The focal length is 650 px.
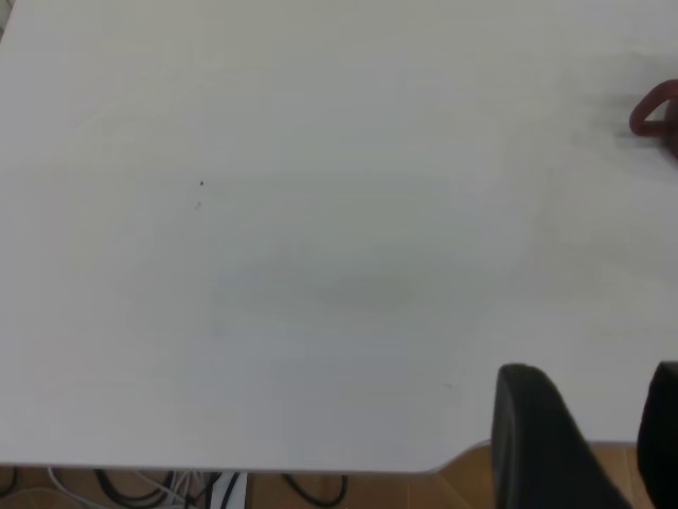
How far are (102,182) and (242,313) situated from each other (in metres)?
0.18

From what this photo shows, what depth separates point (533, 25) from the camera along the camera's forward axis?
24.65 inches

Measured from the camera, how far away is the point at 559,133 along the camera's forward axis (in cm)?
57.0

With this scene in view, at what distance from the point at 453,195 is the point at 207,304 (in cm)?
22.2

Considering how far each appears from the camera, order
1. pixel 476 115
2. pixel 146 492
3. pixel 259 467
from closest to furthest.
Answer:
pixel 259 467 → pixel 476 115 → pixel 146 492

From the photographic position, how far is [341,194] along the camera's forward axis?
55.0cm

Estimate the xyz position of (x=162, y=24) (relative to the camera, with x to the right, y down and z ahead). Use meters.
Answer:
(-0.180, -0.234, 0.644)

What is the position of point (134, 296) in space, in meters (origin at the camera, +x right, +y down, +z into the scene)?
(-0.168, 0.027, 0.516)

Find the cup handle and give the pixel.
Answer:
[655, 111]

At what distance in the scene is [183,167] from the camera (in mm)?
568

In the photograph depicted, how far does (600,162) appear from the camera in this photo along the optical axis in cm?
55.5

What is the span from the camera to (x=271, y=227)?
1.767ft

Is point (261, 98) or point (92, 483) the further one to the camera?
point (92, 483)

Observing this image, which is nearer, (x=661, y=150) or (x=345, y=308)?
(x=345, y=308)

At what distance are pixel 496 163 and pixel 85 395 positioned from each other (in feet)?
1.24

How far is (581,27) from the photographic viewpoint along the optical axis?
62.3 cm

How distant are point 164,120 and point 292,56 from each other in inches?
5.32

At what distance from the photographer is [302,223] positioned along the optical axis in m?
0.54
